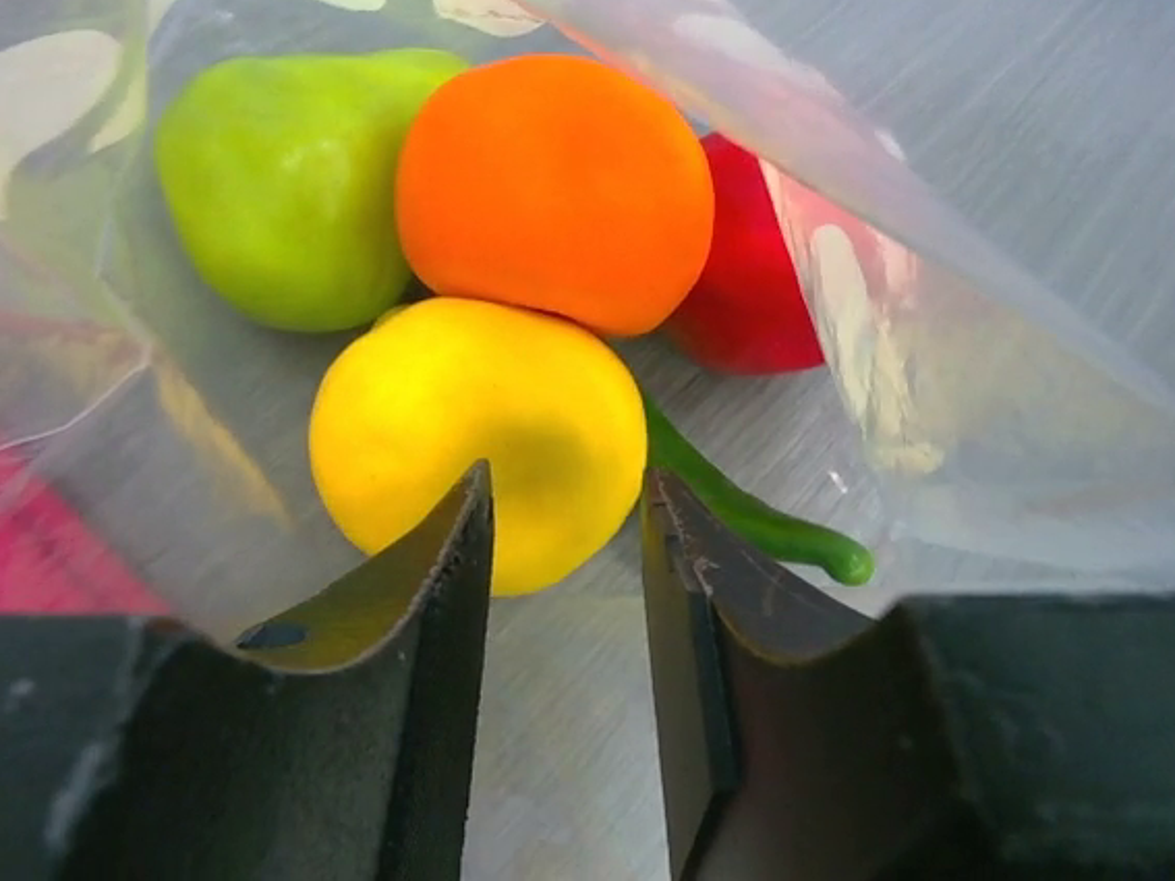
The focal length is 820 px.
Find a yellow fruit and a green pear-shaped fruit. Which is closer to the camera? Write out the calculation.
Yellow fruit: at (467, 436), depth ~ 17.1 cm
Green pear-shaped fruit: at (282, 177), depth ~ 19.8 cm
Comparison: 17.1 < 19.8
Answer: yellow fruit
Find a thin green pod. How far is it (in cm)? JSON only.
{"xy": [759, 519], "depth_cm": 22.4}
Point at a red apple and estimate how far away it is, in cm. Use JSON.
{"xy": [759, 280], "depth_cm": 21.8}
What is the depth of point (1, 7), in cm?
26.9
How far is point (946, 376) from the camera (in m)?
0.282
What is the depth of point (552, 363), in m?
0.178
